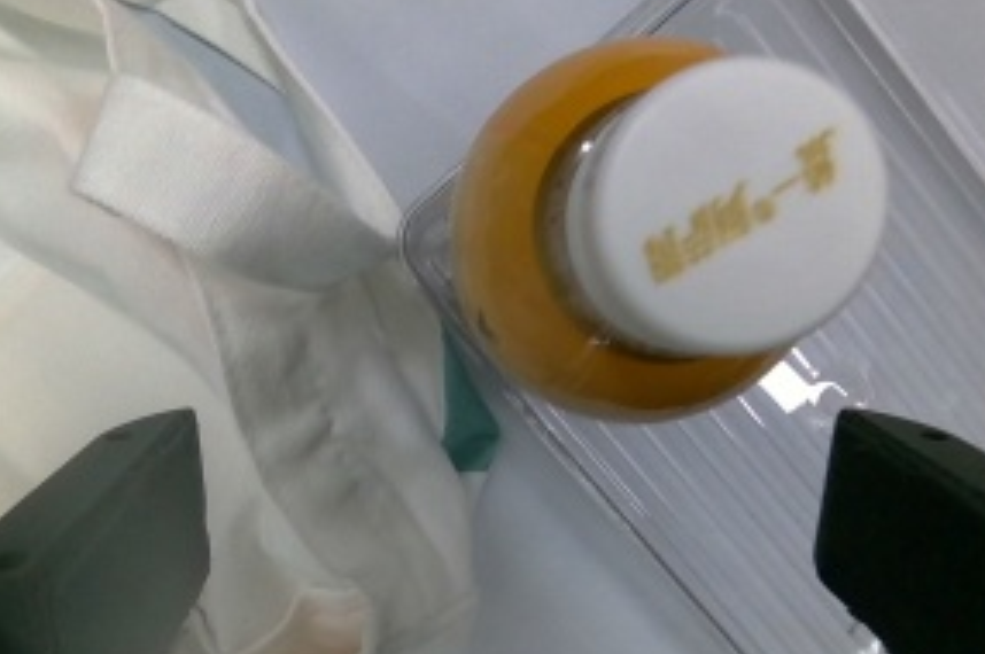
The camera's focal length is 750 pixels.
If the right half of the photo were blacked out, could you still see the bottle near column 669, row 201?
no

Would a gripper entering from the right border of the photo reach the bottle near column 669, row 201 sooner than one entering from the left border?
yes

